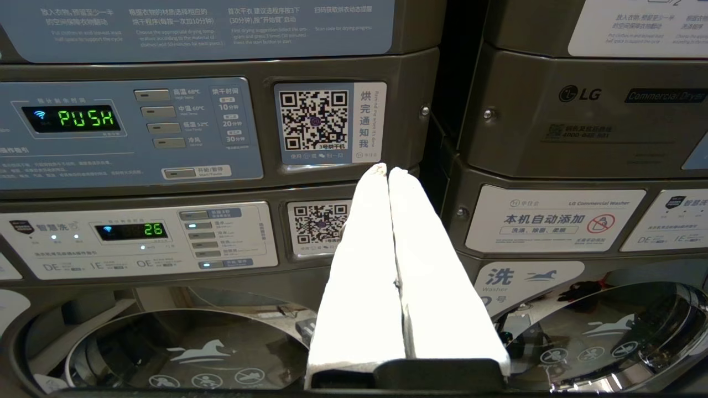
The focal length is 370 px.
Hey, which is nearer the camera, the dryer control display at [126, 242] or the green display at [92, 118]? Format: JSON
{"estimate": "green display"}
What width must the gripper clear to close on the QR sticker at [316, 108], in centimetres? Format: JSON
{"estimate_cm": 6.3}
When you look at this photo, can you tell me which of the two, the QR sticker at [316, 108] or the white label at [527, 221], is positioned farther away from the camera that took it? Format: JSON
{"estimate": "white label"}
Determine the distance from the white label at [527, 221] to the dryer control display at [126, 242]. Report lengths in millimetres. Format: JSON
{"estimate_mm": 470}
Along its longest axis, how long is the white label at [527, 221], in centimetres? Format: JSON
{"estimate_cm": 19.4}
